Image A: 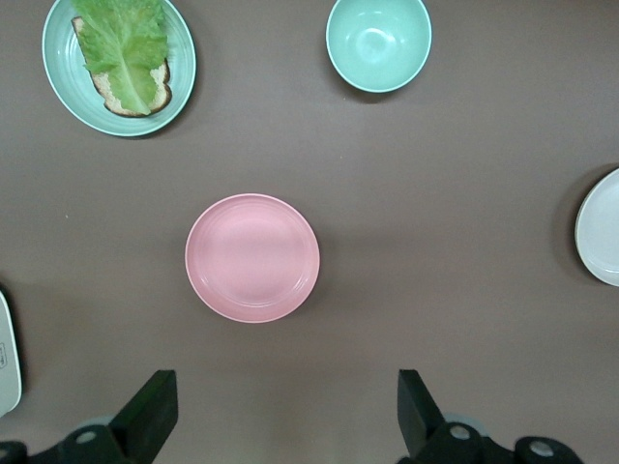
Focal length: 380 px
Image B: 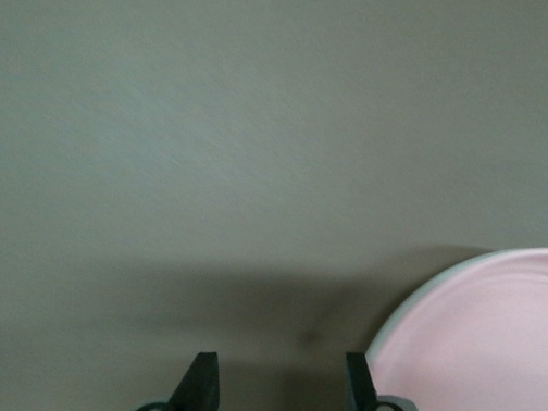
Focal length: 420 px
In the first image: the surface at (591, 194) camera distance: 54.7cm
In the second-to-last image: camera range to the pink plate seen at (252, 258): 57.7cm
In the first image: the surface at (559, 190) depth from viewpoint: 56.8cm
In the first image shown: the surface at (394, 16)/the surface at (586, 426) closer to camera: the surface at (394, 16)
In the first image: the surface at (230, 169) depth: 55.2cm
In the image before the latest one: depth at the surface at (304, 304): 59.6cm
